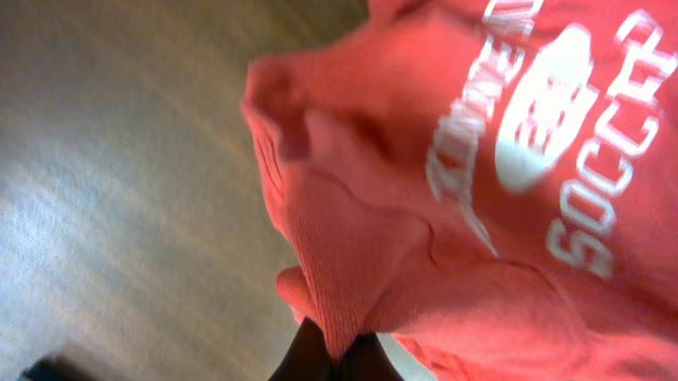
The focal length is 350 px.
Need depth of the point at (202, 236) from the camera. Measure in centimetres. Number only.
26.5

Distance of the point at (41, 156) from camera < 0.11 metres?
No

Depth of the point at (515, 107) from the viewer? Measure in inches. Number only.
8.8

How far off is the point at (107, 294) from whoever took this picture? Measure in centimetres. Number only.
26.3

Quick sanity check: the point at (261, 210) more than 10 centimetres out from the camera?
Yes

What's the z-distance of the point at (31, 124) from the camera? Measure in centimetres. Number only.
25.1

